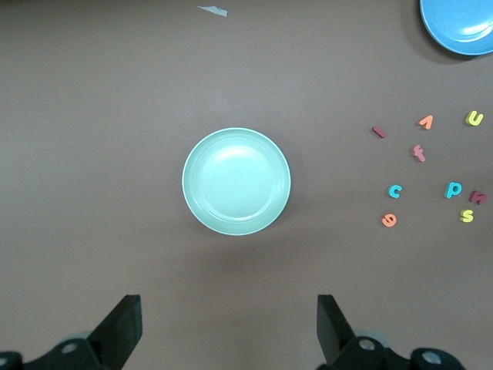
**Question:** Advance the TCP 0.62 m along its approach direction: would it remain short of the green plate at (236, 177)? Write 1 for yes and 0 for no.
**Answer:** 0

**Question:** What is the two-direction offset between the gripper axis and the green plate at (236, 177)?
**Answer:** left 0.013 m, up 0.047 m

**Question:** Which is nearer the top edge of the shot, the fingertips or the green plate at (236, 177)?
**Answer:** the green plate at (236, 177)

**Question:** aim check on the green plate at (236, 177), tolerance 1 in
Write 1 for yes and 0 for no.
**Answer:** 0

